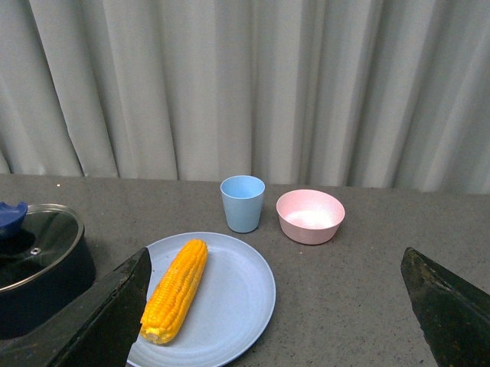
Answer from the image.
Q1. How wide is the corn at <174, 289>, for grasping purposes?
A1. 5 cm

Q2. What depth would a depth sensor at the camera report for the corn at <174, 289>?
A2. 38 cm

